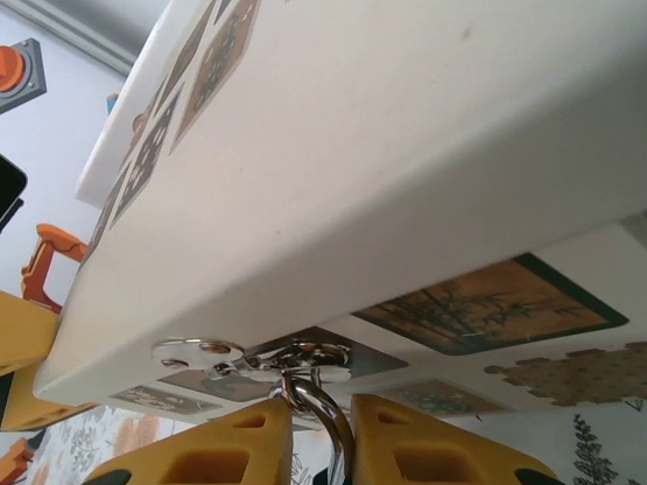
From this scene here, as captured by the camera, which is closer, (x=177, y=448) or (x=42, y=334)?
(x=177, y=448)

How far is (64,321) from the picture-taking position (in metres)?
0.15

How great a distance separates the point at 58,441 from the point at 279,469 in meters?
0.53

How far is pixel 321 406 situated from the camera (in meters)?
0.09

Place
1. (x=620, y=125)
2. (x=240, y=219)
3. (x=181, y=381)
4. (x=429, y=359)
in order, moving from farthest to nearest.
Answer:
1. (x=181, y=381)
2. (x=429, y=359)
3. (x=240, y=219)
4. (x=620, y=125)

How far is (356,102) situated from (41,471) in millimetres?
601

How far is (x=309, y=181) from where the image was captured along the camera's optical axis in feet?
0.16

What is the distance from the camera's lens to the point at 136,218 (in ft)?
0.34

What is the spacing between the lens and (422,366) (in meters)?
0.08

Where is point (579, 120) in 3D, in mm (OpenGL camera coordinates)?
(18, 8, -32)

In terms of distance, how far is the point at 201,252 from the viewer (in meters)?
0.07

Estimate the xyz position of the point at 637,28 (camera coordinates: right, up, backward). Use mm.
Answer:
(19, 13, -28)

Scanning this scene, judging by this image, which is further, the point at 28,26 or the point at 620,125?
the point at 28,26

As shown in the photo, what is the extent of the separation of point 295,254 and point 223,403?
0.09 meters

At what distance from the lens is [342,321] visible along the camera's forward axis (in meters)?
0.07

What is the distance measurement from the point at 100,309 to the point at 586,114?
0.349 ft

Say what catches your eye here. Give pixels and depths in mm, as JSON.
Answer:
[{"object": "padlock", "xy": [336, 422], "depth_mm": 85}, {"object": "metal clasp", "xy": [255, 360], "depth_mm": 83}]

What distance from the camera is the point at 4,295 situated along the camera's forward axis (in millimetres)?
145
